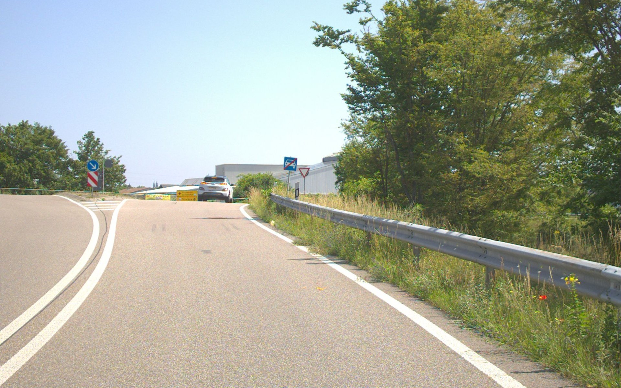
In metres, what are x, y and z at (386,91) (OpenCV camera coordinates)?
(3.00, -3.76, 42.41)

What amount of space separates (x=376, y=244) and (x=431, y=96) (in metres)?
15.2

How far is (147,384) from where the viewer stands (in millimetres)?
8180

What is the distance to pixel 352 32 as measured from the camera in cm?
3665

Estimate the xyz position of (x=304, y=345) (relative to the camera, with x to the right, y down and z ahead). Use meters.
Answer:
(-0.04, 1.40, 10.01)

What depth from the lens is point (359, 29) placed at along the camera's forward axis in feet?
120

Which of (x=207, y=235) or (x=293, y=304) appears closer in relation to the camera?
(x=293, y=304)

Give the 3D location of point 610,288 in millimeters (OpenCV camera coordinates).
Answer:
(2481, 804, 9090)

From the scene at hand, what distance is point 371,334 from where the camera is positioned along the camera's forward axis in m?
10.7

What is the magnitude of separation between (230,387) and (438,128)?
28.1 metres

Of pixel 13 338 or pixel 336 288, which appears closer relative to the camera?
pixel 13 338

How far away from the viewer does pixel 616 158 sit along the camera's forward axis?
660 inches

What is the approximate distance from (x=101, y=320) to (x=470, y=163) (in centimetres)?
2180

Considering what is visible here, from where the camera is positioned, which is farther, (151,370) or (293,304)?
(293,304)

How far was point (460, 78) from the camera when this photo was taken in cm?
3472

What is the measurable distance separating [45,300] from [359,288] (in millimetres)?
4099

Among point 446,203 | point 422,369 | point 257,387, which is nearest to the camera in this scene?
point 257,387

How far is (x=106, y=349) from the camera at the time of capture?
983 cm

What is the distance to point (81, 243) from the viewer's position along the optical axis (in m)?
24.2

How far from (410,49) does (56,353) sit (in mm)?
26416

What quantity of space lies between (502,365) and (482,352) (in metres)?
0.68

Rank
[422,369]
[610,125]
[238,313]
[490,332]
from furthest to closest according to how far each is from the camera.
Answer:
[610,125] > [238,313] > [490,332] > [422,369]

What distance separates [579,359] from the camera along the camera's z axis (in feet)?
27.4
